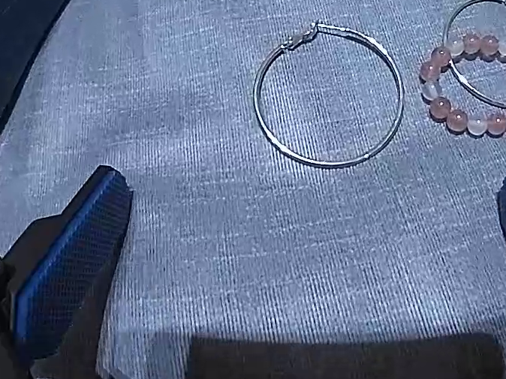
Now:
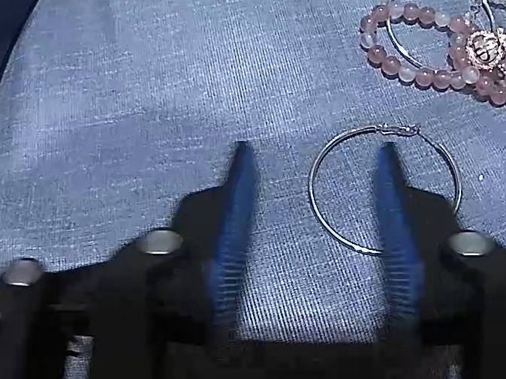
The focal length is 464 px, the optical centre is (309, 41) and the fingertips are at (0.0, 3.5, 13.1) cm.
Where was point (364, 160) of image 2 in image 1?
[417, 199]
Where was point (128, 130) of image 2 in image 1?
[151, 155]
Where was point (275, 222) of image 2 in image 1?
[312, 271]
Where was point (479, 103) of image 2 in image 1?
out of view
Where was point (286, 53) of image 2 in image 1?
[332, 76]
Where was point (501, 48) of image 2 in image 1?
out of view
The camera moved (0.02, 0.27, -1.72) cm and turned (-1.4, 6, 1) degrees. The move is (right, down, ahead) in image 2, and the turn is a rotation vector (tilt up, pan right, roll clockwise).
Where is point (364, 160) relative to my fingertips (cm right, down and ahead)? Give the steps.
Same point in image 1: (417, 199)
Lens distortion: too large to triangulate
Depth: about 13.4 cm
Right of the camera = (x - centre x) * depth / focal length = (364 - 309) * 13.4 / 464 = 1.6 cm
Down from the camera = (y - centre y) * depth / focal length = (160 - 41) * 13.4 / 464 = 3.4 cm
Offset = (right, down, depth) - fingertips = (1.6, 3.4, 13.4) - (0.0, 3.5, 13.1) = (1.6, -0.1, 0.3) cm
Between the fingers? yes
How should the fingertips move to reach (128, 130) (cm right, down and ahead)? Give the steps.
Same point in image 1: (151, 155)
Lens distortion: too large to triangulate
Depth: about 13.5 cm
Right of the camera: about -5.7 cm
Down from the camera: about 2.8 cm
Offset = (right, down, depth) - fingertips = (-5.7, 2.8, 13.5) - (0.0, 3.5, 13.1) = (-5.7, -0.7, 0.4) cm
Between the fingers? no
